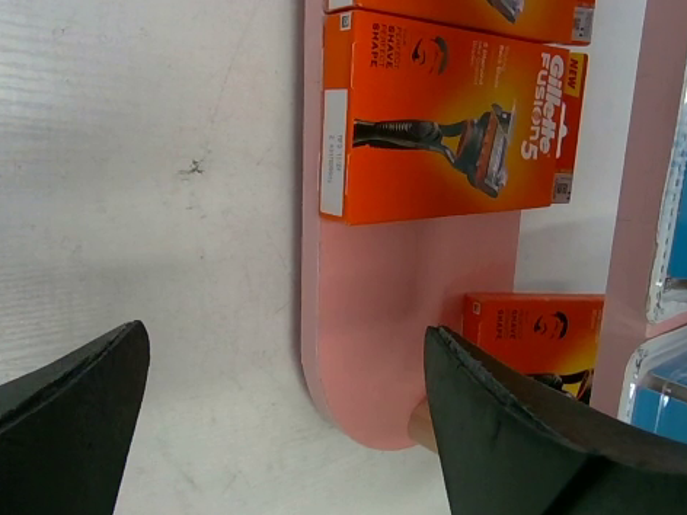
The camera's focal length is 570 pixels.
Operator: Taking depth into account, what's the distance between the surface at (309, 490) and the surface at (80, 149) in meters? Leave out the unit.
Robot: 0.255
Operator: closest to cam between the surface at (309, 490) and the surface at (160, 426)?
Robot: surface at (160, 426)
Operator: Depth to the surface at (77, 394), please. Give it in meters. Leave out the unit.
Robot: 0.101
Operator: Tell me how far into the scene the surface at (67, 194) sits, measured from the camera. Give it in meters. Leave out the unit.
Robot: 0.243
